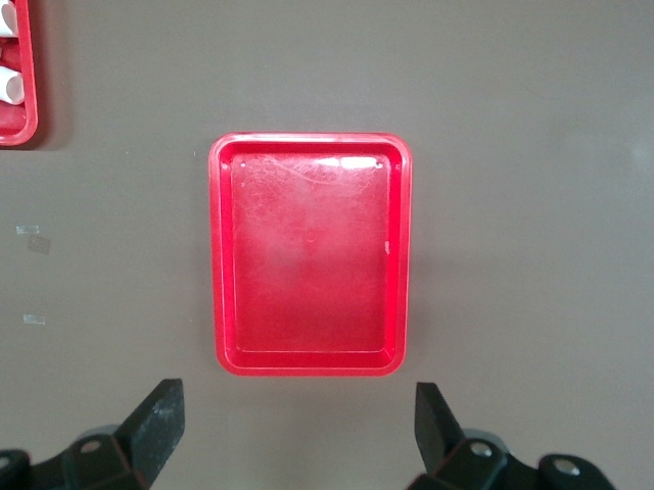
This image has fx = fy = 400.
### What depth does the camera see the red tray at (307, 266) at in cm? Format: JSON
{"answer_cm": 56.1}

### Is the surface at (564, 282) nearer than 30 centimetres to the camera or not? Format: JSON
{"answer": false}

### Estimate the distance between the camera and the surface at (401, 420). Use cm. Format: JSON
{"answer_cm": 59.7}

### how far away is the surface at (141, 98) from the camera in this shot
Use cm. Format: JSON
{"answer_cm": 52.8}

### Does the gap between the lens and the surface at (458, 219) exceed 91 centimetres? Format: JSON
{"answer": false}

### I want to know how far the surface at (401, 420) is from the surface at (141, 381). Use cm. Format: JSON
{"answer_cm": 39.5}

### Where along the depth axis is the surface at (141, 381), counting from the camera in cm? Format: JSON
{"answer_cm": 58.7}

